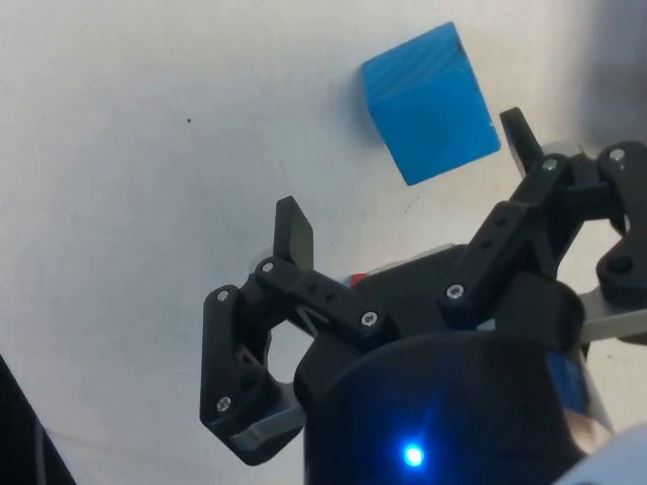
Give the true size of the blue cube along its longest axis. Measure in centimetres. 6.7 cm
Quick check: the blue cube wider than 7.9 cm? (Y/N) N
